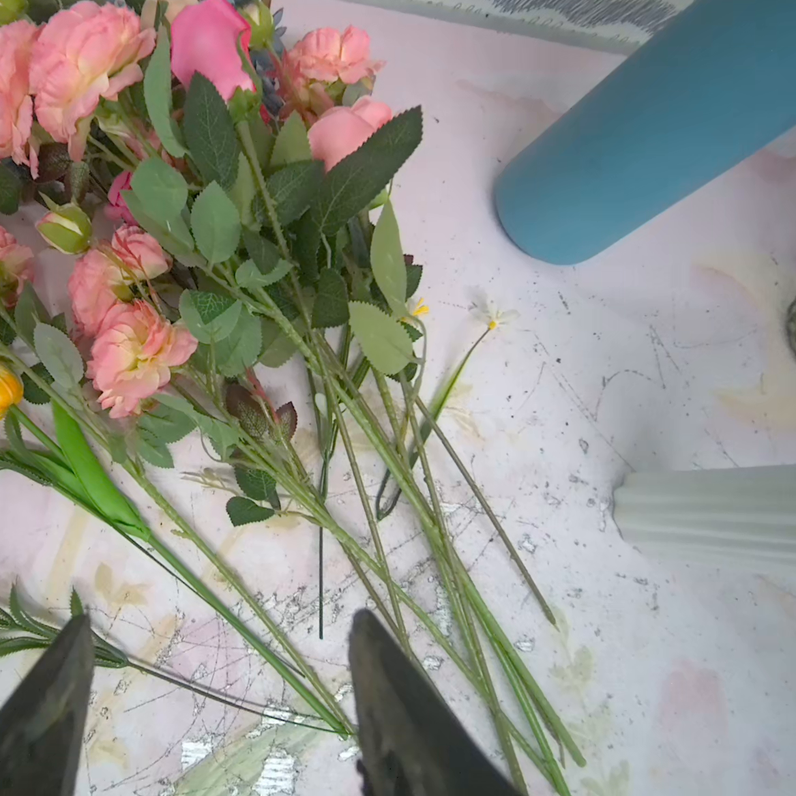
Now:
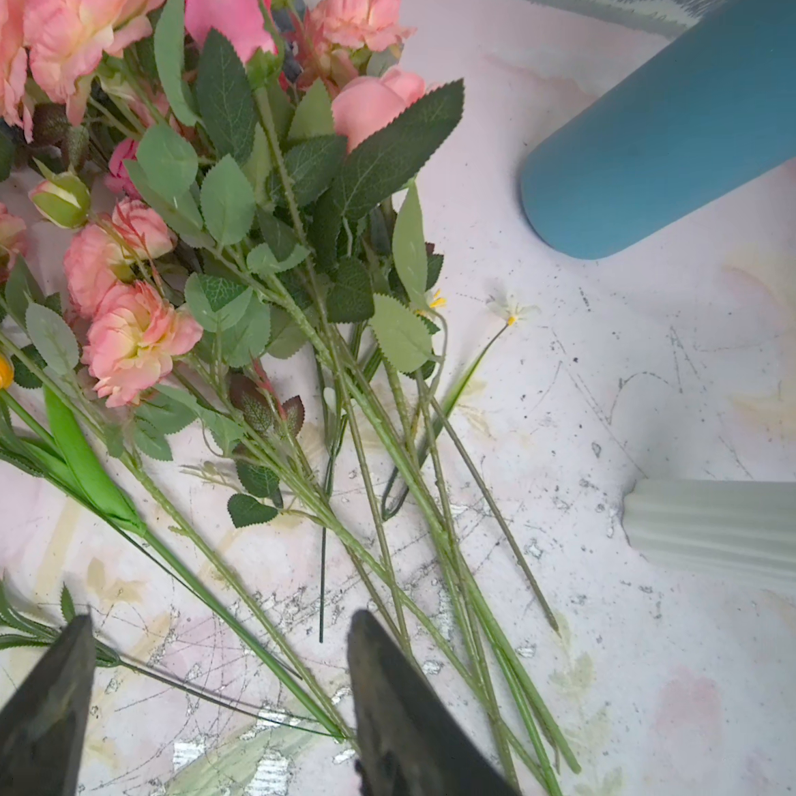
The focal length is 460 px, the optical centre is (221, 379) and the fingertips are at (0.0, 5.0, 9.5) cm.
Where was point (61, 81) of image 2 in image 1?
[63, 123]
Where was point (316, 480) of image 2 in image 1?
[311, 482]
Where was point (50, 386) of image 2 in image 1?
[57, 400]
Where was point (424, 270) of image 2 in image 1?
[403, 279]
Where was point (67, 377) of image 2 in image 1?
[72, 391]
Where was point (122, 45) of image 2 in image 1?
[116, 89]
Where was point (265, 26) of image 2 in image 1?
[243, 68]
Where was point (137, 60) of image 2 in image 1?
[131, 101]
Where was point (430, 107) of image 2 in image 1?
[394, 131]
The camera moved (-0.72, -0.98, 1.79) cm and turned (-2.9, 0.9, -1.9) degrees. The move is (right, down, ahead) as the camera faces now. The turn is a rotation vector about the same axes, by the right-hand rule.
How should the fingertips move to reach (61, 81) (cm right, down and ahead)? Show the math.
Same point in image 1: (63, 123)
Lens distortion: small
With the camera's turn undone = (63, 123) rotated by (2.9, -0.9, 1.9) degrees = (59, 85)
Parallax in y = 85 − 81 = 4 px, too small to triangulate
Depth by eye ≈ 21.3 cm
Right of the camera ≈ -7.4 cm
Down from the camera ≈ -13.0 cm
Offset = (right, down, depth) − fingertips = (-7.4, -13.0, 21.3) − (0.0, 5.0, 9.5) = (-7.4, -18.0, 11.8) cm
Between the fingers? no
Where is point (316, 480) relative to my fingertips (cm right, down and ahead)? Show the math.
Same point in image 1: (311, 482)
Lens distortion: small
With the camera's turn undone = (311, 482) rotated by (2.9, -0.9, 1.9) degrees = (300, 460)
Parallax in y = 460 − 480 = -20 px
Pixels from centre = 460 − 379 = 81 px
Depth = (focal length × move down − pixels from centre × move ahead) ÷ parallax = (460 × (-0.98) − 81 × 1.79) ÷ (-20) = (-450.8 − 144.99) ÷ (-20) = -595.79 ÷ (-20) = 29.8 cm
Right of the camera ≈ 6.2 cm
Down from the camera ≈ 6.1 cm
Offset = (right, down, depth) − fingertips = (6.2, 6.1, 29.8) − (0.0, 5.0, 9.5) = (6.2, 1.1, 20.3) cm
Between the fingers? no
